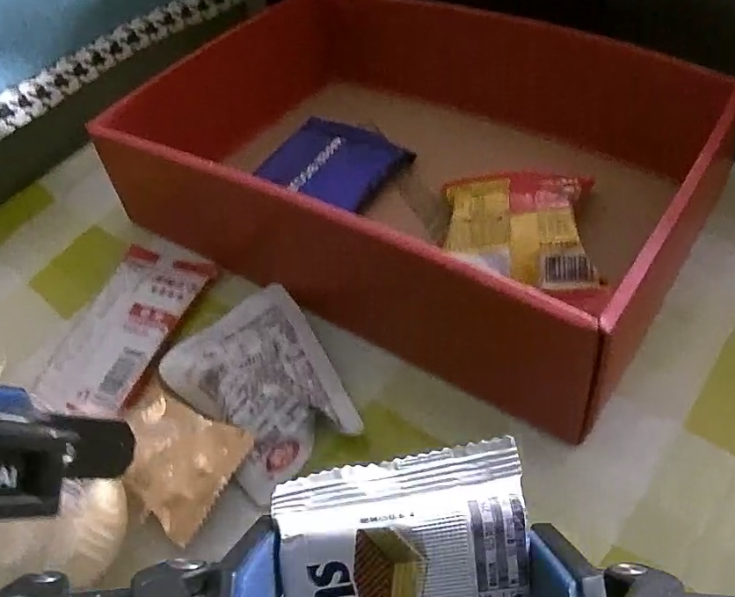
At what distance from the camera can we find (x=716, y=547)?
0.648 feet

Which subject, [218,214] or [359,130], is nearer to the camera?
[218,214]

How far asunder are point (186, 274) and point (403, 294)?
132 mm

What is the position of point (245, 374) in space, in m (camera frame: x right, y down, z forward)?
(-0.050, 0.030, 0.263)

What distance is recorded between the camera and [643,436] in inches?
9.13

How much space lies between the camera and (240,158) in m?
0.397

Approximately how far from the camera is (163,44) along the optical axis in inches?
18.06

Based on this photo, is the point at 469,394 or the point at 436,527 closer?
the point at 436,527

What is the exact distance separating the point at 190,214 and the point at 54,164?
7.38 inches

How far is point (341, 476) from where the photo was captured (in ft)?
0.440

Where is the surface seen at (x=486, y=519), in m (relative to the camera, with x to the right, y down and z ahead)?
(0.023, 0.043, 0.121)

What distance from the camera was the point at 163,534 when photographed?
0.237 m

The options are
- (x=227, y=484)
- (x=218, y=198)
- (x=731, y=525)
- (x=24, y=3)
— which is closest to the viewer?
(x=731, y=525)

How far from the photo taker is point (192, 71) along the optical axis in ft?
1.190

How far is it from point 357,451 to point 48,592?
0.584 feet

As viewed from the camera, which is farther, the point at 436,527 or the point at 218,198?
the point at 218,198

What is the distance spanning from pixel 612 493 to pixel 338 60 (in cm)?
33.6

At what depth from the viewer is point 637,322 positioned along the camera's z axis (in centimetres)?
22.7

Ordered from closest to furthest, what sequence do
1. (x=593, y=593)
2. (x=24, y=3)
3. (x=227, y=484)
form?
(x=593, y=593) < (x=227, y=484) < (x=24, y=3)

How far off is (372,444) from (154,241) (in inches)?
7.26

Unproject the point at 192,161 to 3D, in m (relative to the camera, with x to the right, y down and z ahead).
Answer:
(-0.077, -0.061, 0.277)

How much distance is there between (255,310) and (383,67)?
20.7 centimetres

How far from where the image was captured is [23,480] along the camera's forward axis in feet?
0.404
